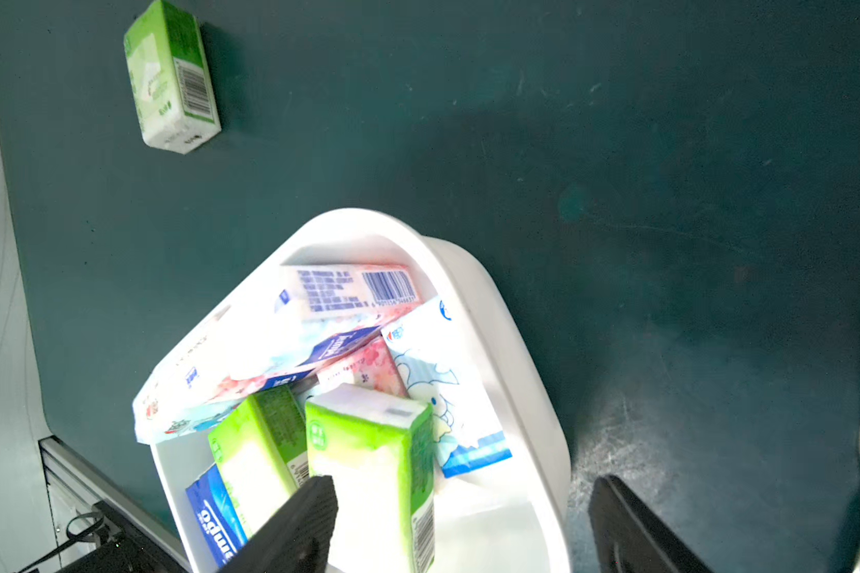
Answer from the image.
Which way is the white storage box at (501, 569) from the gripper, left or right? right
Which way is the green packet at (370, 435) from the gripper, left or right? left
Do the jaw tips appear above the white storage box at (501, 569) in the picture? yes
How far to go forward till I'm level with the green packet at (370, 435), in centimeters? 4 centimeters
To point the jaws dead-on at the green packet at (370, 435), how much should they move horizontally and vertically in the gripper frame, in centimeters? 4 centimeters left, 2 centimeters down
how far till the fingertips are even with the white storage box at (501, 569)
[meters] 0.03 meters
